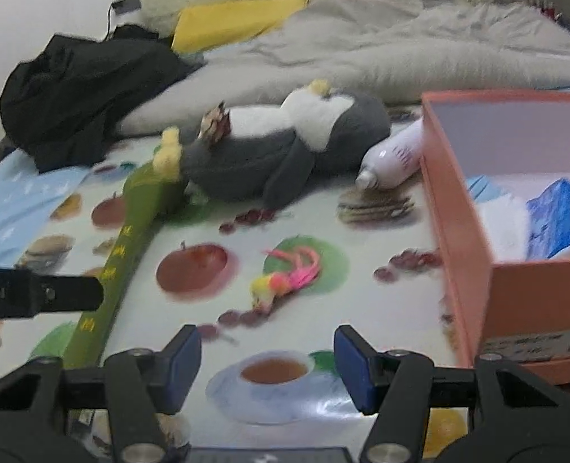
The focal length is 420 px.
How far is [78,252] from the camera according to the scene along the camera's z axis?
1.739ft

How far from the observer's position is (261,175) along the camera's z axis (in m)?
0.53

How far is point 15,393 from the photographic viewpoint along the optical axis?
0.07 m

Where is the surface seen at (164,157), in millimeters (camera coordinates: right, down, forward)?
(-152, -93, 508)

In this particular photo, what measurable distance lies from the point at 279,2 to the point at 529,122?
1666 mm

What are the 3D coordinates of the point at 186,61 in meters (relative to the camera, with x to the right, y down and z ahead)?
(-0.307, -0.541, 1.229)

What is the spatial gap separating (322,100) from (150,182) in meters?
0.26

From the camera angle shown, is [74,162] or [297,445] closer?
[297,445]

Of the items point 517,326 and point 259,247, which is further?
point 259,247

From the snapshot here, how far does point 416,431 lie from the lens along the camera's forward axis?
0.06 meters

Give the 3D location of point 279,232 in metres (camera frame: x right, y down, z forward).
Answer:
(-0.006, 0.002, 0.497)

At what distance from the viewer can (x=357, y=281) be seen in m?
0.41

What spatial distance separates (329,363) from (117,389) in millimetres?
270

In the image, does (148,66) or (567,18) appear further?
(567,18)

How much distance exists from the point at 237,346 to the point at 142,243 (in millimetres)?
211

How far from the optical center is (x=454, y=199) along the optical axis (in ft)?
1.06

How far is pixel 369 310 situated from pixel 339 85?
1.704 ft

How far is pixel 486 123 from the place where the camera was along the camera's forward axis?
0.49 m

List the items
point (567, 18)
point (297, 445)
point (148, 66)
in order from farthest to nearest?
point (567, 18)
point (148, 66)
point (297, 445)

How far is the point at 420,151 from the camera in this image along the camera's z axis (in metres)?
0.54

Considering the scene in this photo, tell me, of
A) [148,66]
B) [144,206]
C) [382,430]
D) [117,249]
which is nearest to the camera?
[382,430]

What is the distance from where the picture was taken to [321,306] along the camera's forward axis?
0.38 metres

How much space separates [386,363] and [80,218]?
24.52 inches
